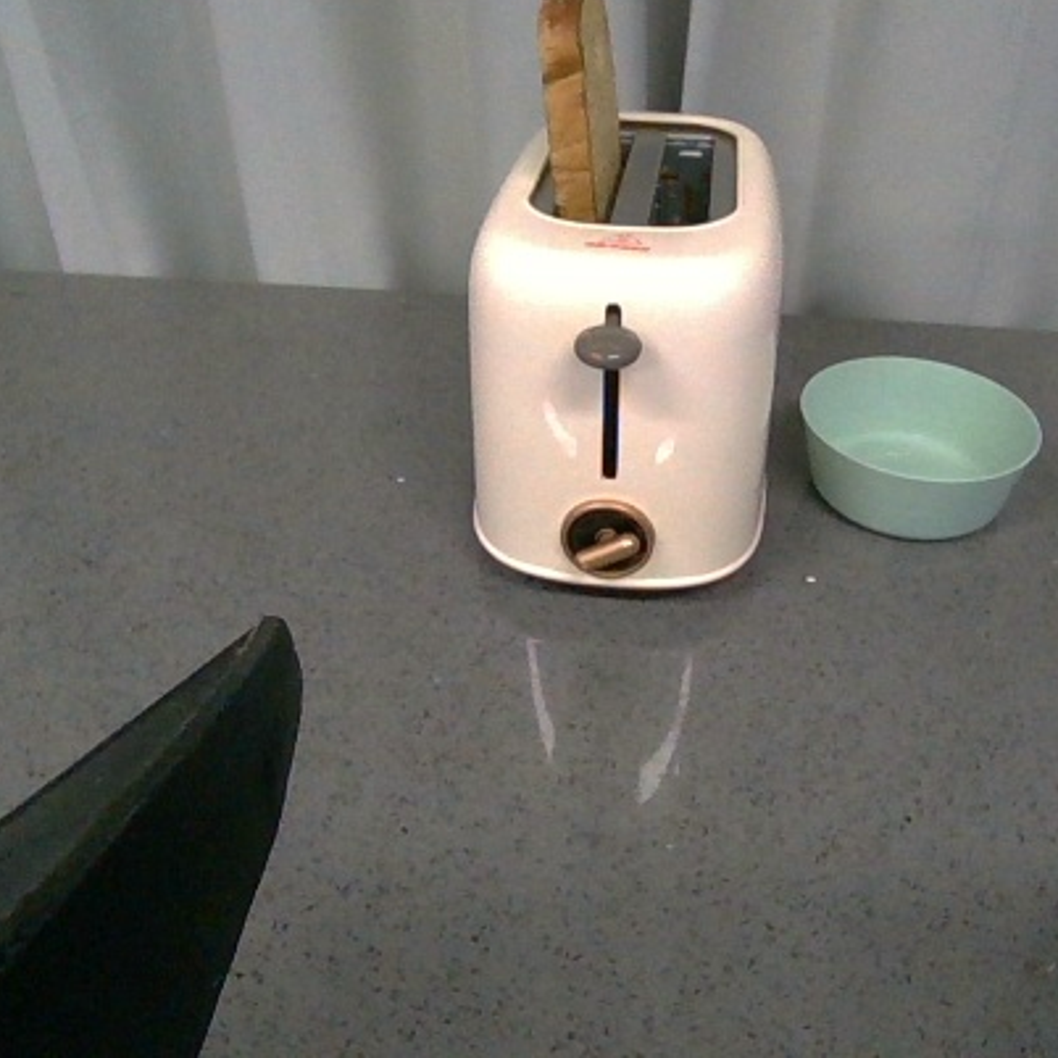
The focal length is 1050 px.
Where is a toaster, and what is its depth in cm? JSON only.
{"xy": [625, 335], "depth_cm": 38.3}
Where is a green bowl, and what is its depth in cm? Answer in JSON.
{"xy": [922, 446], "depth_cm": 58.4}
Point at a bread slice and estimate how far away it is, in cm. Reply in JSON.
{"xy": [577, 69], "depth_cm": 42.8}
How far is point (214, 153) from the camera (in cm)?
72.5
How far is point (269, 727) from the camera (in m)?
0.094
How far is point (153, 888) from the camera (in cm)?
7.5
